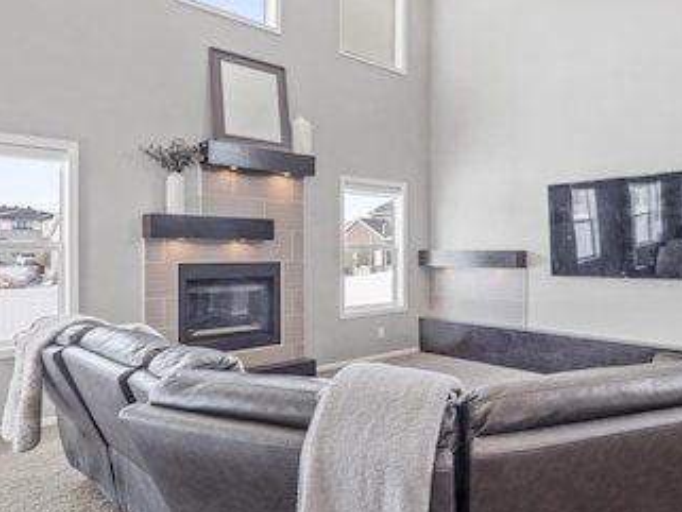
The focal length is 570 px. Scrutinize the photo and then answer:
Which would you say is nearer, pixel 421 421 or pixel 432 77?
pixel 421 421

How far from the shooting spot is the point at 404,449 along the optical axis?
127 cm

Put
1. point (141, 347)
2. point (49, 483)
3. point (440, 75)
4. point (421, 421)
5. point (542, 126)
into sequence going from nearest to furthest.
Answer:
point (421, 421) < point (141, 347) < point (49, 483) < point (542, 126) < point (440, 75)

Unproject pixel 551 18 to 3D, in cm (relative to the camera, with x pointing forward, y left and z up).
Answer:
(531, -211, 239)

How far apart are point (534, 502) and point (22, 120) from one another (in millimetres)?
4291

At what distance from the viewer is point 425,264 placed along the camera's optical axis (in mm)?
6572

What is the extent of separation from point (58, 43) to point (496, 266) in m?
4.12

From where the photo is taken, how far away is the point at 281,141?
5.58m

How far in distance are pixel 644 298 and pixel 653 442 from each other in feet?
12.4

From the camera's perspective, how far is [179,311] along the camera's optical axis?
504cm

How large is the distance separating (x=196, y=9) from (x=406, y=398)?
469 centimetres

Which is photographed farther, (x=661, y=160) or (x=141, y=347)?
(x=661, y=160)

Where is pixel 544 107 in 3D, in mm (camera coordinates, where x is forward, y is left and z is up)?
(5392, -2066, 1501)

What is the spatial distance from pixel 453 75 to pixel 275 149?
2.44 meters

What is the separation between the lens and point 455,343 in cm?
618

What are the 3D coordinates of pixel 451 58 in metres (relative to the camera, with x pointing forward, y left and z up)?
(6.46, -1.32, 2.32)

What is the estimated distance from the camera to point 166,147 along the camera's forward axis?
16.2 feet

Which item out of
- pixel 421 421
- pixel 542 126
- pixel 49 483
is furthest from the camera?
pixel 542 126

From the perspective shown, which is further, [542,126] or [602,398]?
[542,126]

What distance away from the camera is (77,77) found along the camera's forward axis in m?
4.58

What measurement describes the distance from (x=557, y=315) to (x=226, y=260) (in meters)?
3.11

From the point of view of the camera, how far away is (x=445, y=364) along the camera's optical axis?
19.4ft

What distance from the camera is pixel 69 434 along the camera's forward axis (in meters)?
3.39
